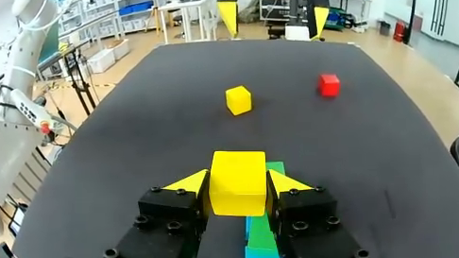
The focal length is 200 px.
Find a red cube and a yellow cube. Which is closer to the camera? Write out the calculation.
Red cube: at (328, 80), depth ~ 33.9 cm
Yellow cube: at (237, 96), depth ~ 30.4 cm
Comparison: 30.4 < 33.9
Closer to the camera: yellow cube
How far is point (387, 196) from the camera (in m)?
0.170
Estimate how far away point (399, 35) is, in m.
3.150
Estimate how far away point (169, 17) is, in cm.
364.7
